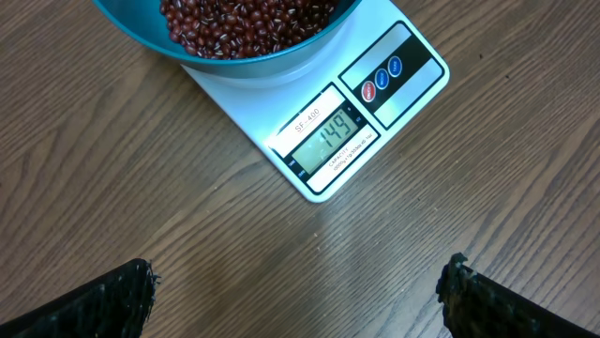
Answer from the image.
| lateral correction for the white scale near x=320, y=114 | Right |
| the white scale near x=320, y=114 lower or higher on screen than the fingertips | Higher |
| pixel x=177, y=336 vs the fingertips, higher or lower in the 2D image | Lower |
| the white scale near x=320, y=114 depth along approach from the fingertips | 15.2 cm |
